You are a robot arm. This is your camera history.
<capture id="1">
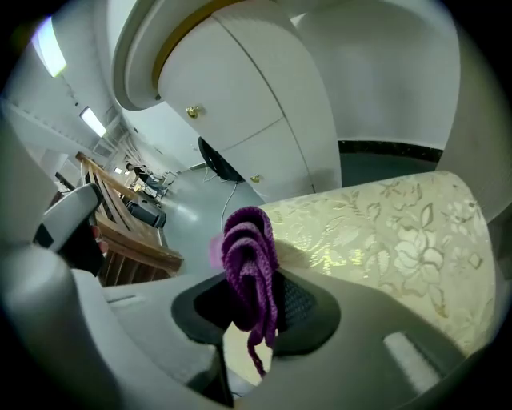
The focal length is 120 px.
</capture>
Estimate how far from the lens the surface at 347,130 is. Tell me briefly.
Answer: Roughly 501 millimeters from the viewpoint.
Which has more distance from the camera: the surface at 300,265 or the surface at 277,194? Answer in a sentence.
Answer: That would be the surface at 277,194.
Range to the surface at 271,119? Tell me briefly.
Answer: 203 millimeters.
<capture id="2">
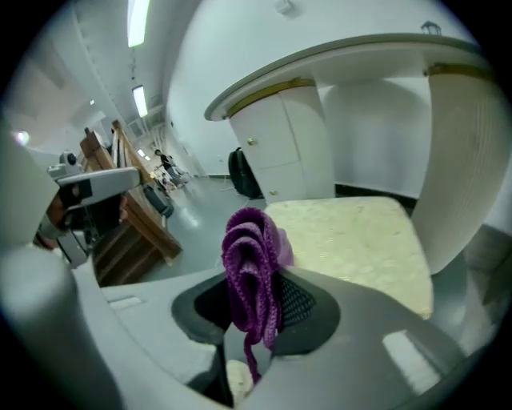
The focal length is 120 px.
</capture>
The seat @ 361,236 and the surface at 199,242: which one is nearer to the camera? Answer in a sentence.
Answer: Pretty sure it's the seat @ 361,236.
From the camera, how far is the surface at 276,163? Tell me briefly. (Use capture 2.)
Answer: 418 millimeters, roughly.
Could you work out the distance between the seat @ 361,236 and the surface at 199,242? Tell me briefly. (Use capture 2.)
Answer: About 1209 millimeters.
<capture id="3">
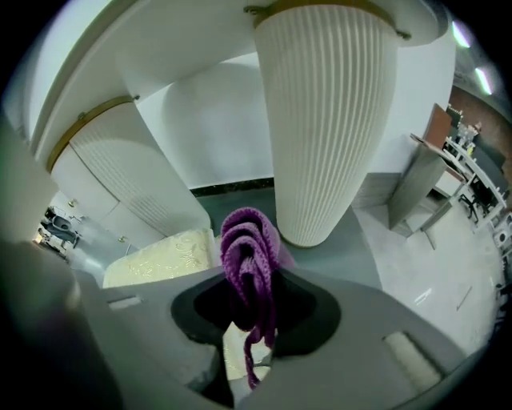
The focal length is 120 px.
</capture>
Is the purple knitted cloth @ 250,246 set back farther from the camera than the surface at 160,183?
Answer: no
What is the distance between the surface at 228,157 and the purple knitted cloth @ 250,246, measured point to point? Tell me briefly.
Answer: Roughly 685 millimeters.
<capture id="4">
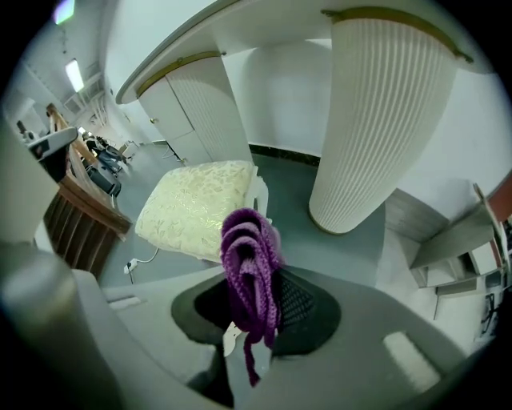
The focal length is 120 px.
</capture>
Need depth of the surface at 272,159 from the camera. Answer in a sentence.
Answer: That's 920 millimeters.
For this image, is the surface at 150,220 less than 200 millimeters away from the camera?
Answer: no
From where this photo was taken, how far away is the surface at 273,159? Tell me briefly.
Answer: 918 millimeters or so.
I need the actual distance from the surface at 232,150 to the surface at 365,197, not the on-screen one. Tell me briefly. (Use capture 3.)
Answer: Close to 1106 millimeters.
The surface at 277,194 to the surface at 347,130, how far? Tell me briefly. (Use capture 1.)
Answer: 571 millimeters or so.
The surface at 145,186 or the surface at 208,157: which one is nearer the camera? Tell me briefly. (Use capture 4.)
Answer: The surface at 208,157, it seems.
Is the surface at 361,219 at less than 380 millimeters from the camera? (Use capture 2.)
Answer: yes
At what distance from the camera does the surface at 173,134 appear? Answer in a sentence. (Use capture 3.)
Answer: Its depth is about 535 millimeters.
